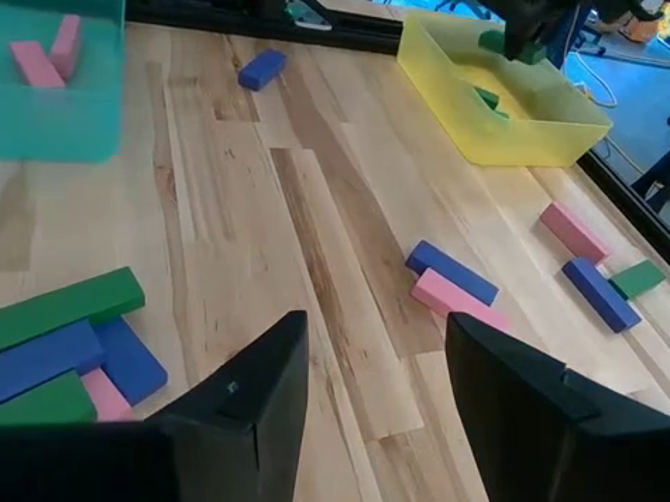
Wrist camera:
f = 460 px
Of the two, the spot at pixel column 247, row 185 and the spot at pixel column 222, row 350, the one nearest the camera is the spot at pixel column 222, row 350.
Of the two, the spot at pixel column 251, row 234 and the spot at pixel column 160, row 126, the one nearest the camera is the spot at pixel column 251, row 234.
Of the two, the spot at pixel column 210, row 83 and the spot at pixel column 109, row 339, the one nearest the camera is the spot at pixel column 109, row 339.
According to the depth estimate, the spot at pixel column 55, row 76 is 393mm from the camera.
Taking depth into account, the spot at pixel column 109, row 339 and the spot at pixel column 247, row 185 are 180mm apart.
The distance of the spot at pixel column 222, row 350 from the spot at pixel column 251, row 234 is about 103mm.
